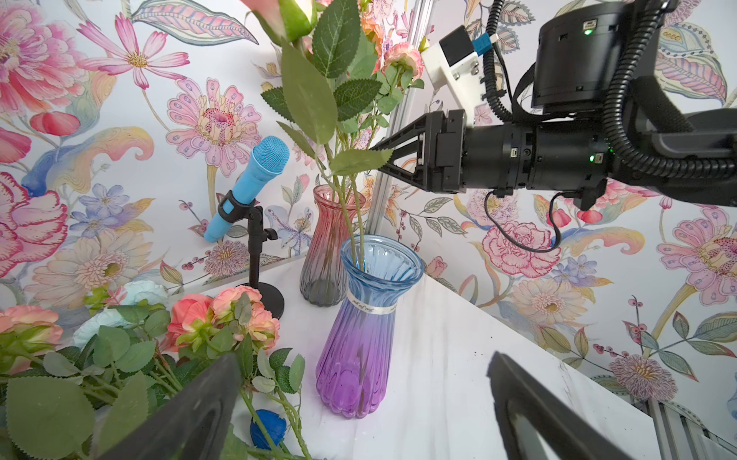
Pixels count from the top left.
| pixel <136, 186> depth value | 39.0 centimeters |
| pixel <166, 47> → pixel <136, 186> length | 19.3 centimeters |
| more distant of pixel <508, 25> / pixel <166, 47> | pixel <508, 25> |
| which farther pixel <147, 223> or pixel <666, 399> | pixel <666, 399> |
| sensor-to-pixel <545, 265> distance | 59.4 centimeters |
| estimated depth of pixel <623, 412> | 46.1 centimeters |
